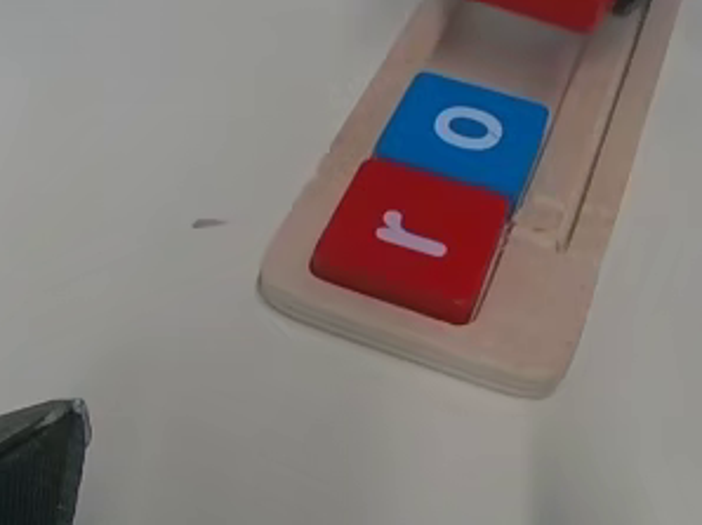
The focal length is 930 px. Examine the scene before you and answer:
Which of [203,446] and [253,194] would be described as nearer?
[203,446]

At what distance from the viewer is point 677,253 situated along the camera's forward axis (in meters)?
0.179

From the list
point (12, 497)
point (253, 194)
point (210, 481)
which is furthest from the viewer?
point (253, 194)

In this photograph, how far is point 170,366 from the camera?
0.508 ft

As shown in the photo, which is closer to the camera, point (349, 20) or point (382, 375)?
point (382, 375)

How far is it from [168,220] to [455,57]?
0.249 feet

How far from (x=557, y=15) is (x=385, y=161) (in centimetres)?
6.2

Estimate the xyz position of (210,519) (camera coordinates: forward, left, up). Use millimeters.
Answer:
(134, 21, -38)

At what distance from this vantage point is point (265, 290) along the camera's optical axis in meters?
0.164

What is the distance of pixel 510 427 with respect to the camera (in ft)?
0.494

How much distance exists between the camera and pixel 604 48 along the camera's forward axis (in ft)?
0.702

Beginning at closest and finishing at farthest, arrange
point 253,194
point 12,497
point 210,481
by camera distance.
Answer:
point 12,497, point 210,481, point 253,194

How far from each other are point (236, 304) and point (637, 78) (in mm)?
105

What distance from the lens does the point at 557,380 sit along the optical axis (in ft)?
0.504

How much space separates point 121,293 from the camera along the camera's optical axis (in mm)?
165

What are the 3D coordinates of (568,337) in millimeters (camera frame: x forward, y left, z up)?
(157, -37, -13)

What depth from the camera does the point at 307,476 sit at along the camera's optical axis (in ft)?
0.467

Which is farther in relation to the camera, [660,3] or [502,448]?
[660,3]

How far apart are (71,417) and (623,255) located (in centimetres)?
11.5

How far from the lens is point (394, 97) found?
198 mm

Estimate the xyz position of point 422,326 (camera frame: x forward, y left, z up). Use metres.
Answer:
(0.155, -0.012, -0.011)

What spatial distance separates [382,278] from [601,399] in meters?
0.042

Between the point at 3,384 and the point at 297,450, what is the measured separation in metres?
0.049
